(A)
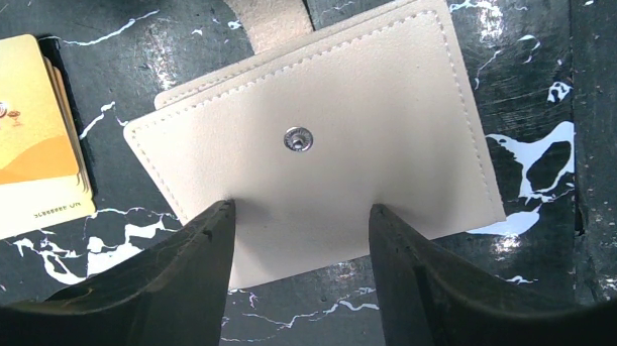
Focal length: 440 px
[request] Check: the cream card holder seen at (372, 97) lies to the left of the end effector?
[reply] No.
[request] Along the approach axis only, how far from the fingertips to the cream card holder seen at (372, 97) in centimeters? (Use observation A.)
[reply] Approximately 1.5 cm.
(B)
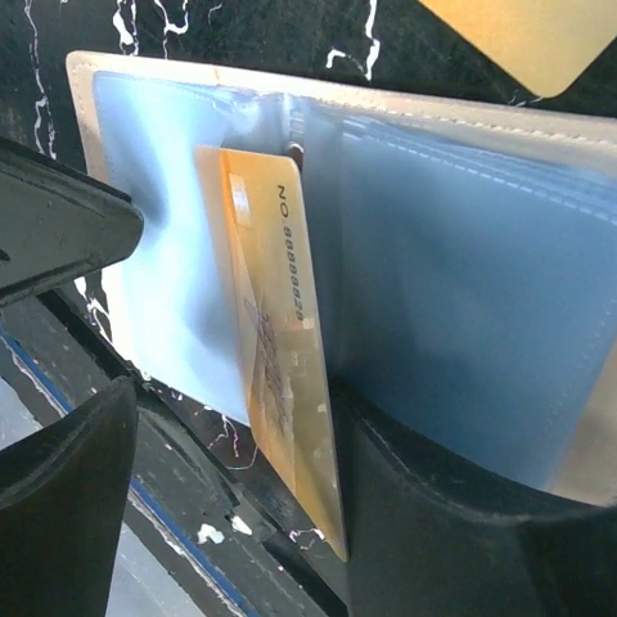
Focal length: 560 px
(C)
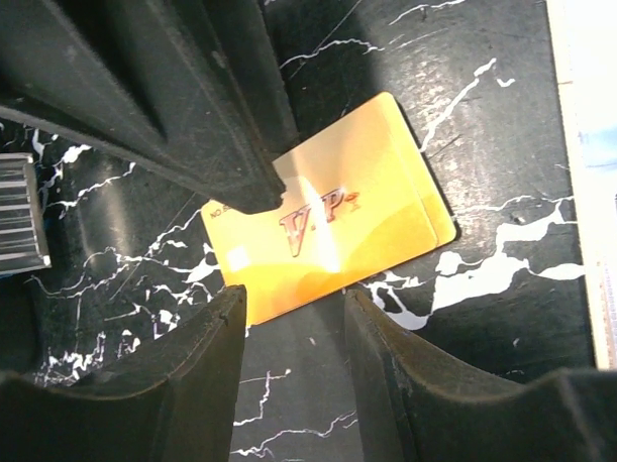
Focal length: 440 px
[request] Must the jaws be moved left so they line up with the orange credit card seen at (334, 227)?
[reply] No.
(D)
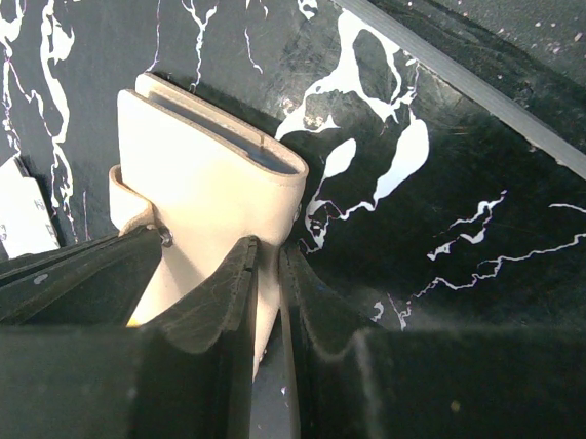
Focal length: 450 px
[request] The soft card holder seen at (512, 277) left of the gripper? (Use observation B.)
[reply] No.
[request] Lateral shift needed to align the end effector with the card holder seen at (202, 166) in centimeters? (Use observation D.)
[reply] Left 2.1 cm.
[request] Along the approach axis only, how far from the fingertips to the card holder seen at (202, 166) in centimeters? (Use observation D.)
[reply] Approximately 1.6 cm.
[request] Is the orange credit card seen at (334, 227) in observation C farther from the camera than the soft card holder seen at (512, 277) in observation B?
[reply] Yes.
